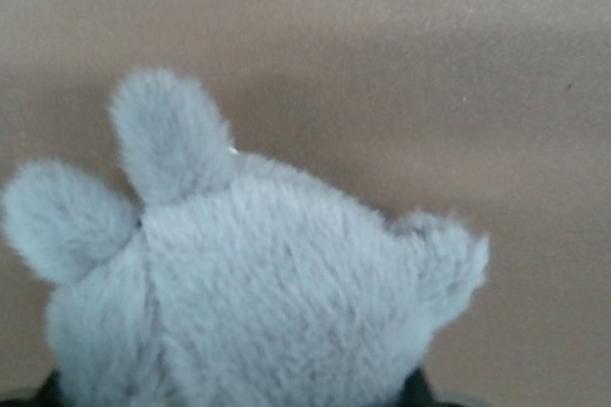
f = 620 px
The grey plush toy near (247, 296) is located 58 mm from the end effector's fingertips.
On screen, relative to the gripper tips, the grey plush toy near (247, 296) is higher.
